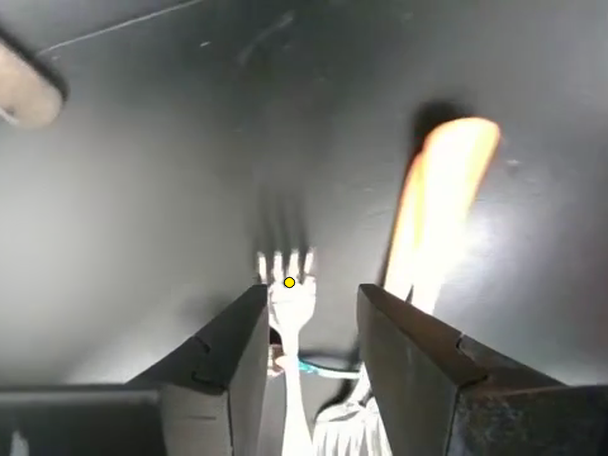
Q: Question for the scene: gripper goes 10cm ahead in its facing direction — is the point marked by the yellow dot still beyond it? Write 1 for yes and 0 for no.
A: 0
